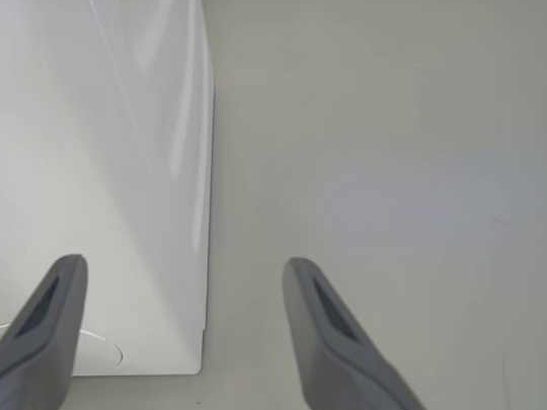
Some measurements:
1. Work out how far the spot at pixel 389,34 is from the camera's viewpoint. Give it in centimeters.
67.1 cm
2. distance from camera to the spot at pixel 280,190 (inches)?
20.9 in
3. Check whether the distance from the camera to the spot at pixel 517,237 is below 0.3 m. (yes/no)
no
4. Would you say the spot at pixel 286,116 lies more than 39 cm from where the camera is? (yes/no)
yes
